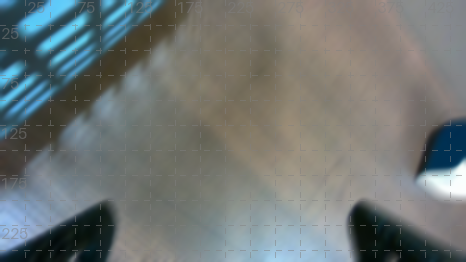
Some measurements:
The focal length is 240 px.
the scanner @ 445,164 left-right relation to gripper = right
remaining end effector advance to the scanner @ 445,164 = 9.2 inches
